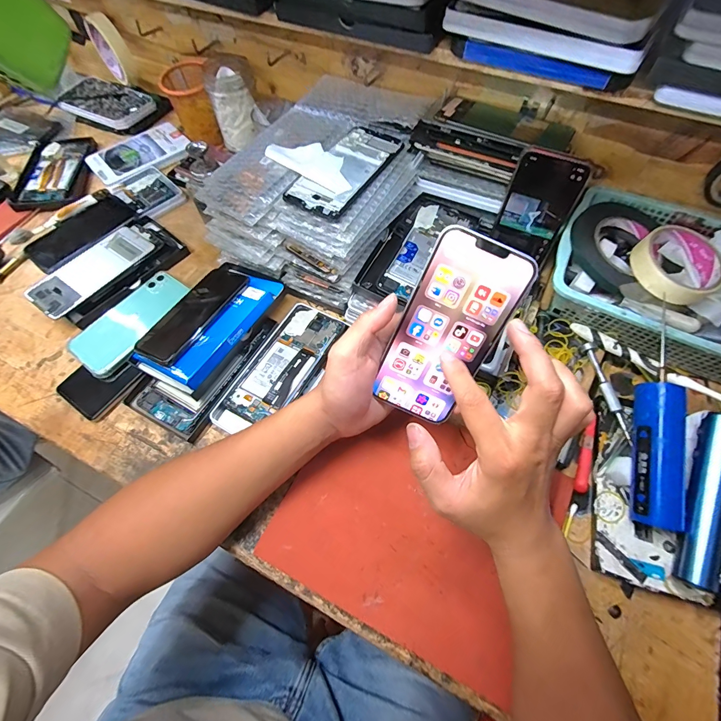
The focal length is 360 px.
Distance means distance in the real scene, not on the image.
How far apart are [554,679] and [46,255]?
0.713 metres

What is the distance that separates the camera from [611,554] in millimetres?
332

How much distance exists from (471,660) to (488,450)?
193 millimetres

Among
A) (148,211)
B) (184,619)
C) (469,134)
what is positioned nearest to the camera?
(469,134)

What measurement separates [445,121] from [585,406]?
1.173 feet

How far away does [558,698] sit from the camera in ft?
0.785

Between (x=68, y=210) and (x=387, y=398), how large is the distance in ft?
1.840

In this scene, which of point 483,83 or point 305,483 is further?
point 483,83

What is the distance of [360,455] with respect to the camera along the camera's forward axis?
1.247ft

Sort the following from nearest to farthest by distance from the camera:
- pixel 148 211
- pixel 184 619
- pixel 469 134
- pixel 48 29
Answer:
pixel 48 29 → pixel 469 134 → pixel 184 619 → pixel 148 211

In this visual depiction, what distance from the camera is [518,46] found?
33.3 cm

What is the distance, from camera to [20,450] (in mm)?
604

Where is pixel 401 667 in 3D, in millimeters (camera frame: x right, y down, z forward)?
(51, 380, 446)

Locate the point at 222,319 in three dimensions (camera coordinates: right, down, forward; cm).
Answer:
(-15.7, -4.7, 41.3)

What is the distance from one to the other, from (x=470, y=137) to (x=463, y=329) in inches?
10.51

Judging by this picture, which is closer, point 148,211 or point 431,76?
point 431,76

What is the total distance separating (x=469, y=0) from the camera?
12.80 inches

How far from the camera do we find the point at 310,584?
331mm

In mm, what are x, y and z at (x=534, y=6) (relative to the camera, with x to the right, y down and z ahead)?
(146, -297, 300)

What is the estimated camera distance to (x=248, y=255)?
445 millimetres

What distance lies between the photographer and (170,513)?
0.985 feet

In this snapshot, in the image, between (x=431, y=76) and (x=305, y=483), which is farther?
(x=431, y=76)

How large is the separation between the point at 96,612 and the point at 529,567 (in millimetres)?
335
